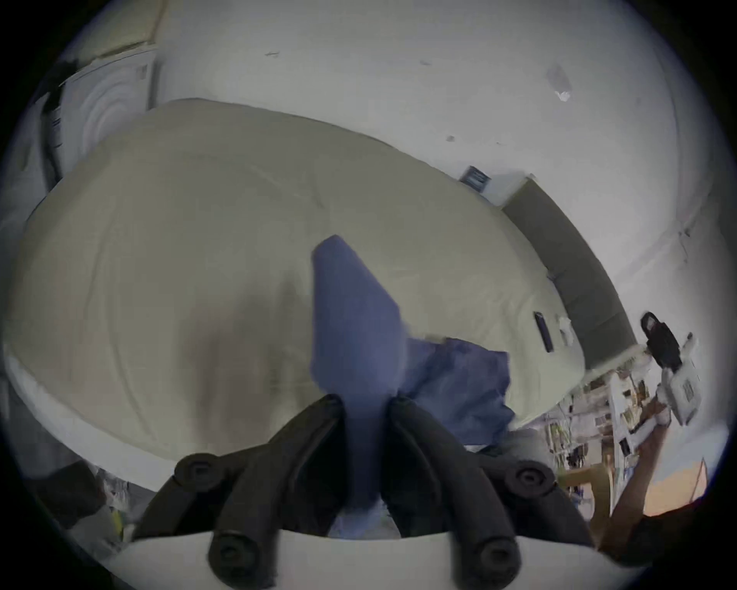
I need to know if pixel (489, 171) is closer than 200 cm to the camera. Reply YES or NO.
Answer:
YES
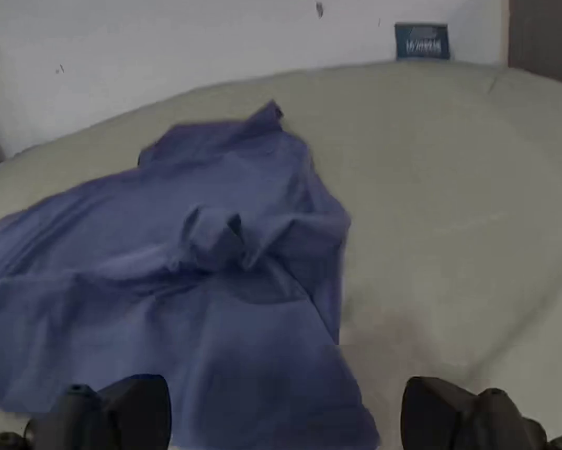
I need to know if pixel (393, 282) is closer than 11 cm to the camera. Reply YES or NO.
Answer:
NO
